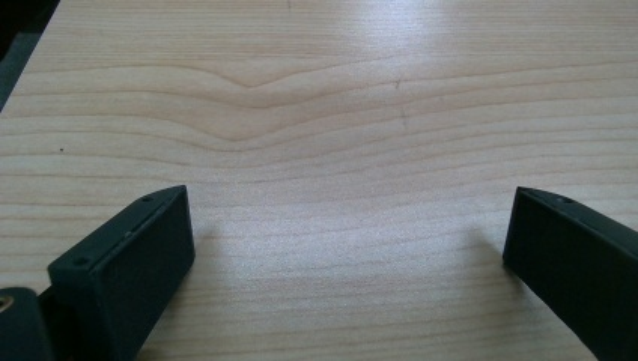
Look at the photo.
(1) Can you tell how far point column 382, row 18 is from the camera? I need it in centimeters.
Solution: approximately 14.7 centimeters
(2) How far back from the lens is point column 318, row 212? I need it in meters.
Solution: approximately 0.106 meters
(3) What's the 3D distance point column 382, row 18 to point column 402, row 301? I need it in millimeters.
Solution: approximately 120 millimeters
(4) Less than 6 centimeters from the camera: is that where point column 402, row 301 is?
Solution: no
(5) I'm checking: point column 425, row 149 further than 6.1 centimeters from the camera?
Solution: yes
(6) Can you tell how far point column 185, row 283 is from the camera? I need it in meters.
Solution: approximately 0.096 meters
